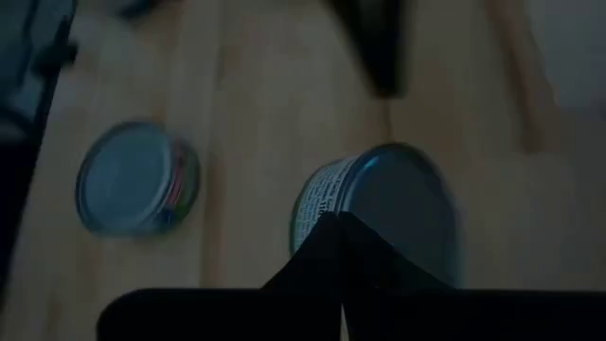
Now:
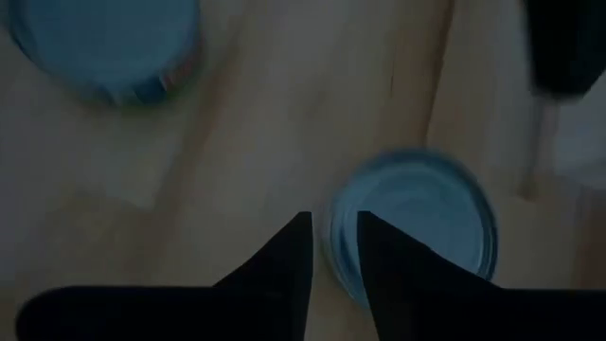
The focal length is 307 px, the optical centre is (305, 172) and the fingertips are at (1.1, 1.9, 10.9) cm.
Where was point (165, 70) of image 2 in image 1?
[163, 197]
